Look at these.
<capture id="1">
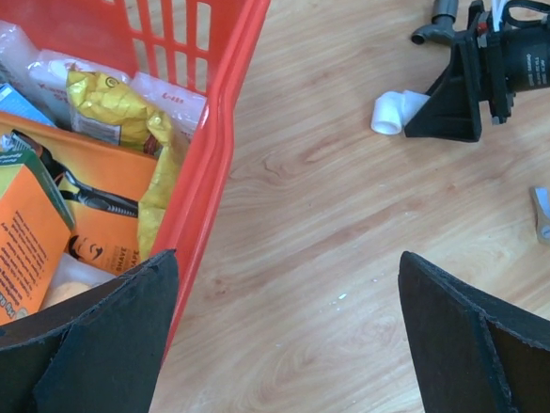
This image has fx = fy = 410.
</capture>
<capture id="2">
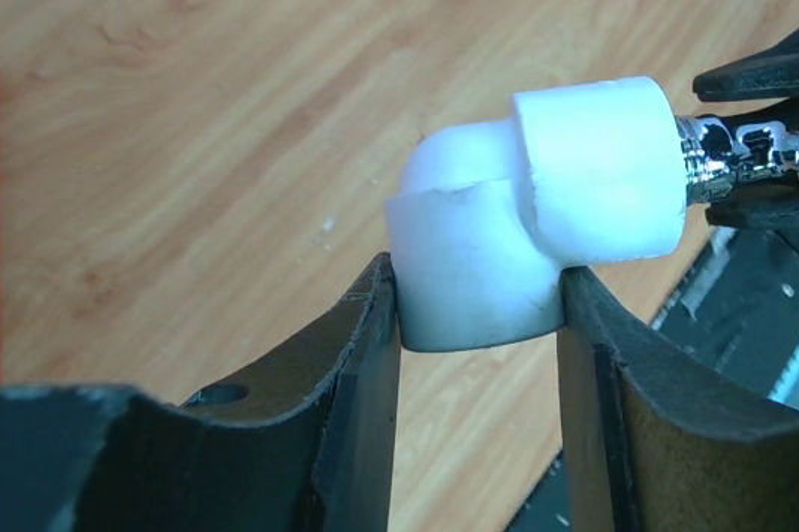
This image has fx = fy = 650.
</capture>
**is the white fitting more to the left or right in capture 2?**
Right

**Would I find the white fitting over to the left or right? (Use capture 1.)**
Right

